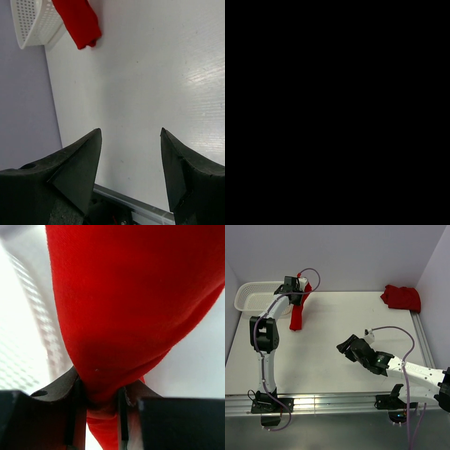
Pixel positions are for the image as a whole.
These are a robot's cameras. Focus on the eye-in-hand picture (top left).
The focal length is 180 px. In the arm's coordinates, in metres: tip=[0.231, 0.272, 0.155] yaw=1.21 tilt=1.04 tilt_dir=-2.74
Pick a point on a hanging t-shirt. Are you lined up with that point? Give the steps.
Hanging t-shirt: pixel (79, 21)
Spot straight below the gripper: (218, 111)
Error right in the picture ~ -0.283 m
Error up in the picture ~ 0.158 m
Picture right, in the arm's axes = (cos(yaw), sin(yaw)) = (cos(1.21), sin(1.21)) = (0.353, 0.936)
Picture up, in the arm's axes = (-sin(yaw), cos(yaw)) = (-0.936, 0.353)
Move = error right * picture right + error up * picture up = -0.283 * (0.353, 0.936) + 0.158 * (-0.936, 0.353) = (-0.248, -0.209) m
Target = tip + move = (0.231, 0.272) + (-0.248, -0.209) = (-0.017, 0.063) m
Length of the move = sqrt((-0.248)**2 + (-0.209)**2) = 0.324 m
Lined up (within 0.02 m)? 0.324 >= 0.02, so no
